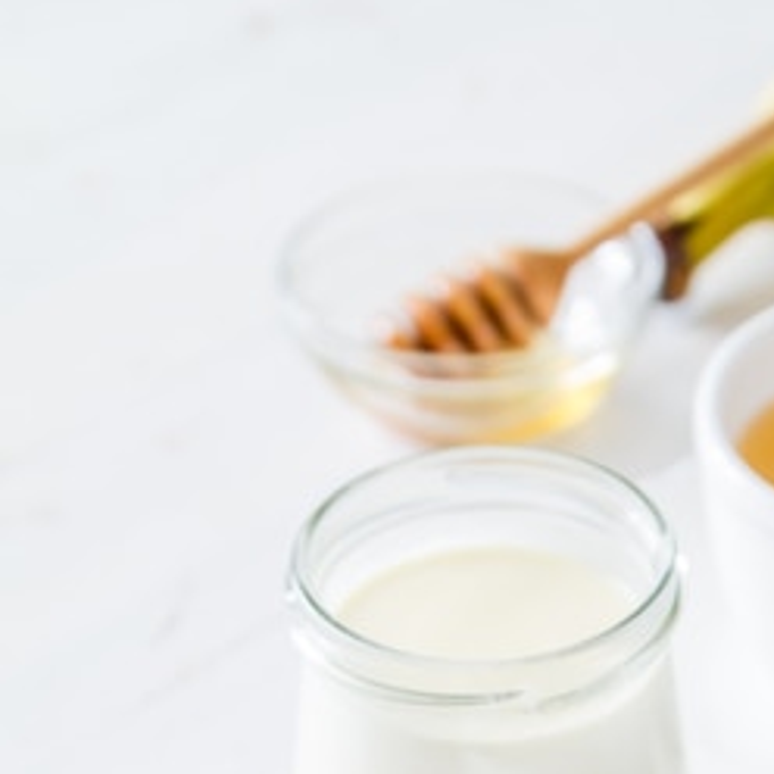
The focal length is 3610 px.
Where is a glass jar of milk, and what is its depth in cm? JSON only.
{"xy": [472, 685], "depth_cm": 56.6}
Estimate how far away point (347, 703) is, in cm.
57.5
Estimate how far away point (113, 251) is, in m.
0.832
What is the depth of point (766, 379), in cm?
68.6
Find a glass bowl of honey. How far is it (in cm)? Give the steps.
Location: (435, 248)
Opposite edges: (279, 282), (644, 319)
Apparent size = √((644 - 279)² + (319 - 282)²) = 367 px
True size ≈ 7.9 cm
Depth = focal length × true size / apparent size = 3610 × 7.9 / 367 = 77.7 cm
